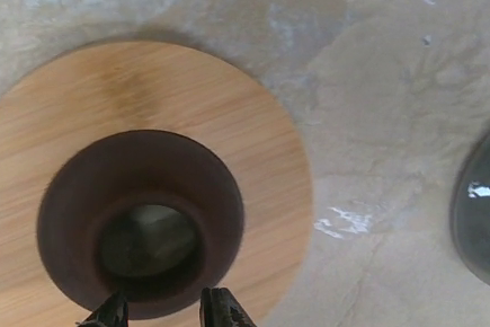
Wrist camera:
Tell me whether the jaws would still fall short of the round wooden disc once pushed 4 in along their axis. Answer yes or no.
No.
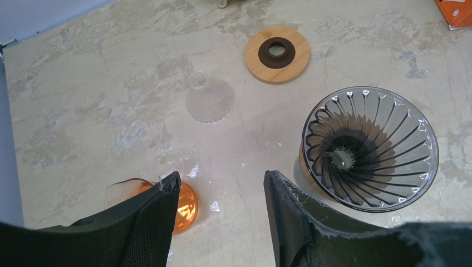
Tell me whether the jaws would still fall short of the round brown wooden collar @ (x=276, y=69) once pushed 5 in along their axis. Answer yes or no.
Yes.
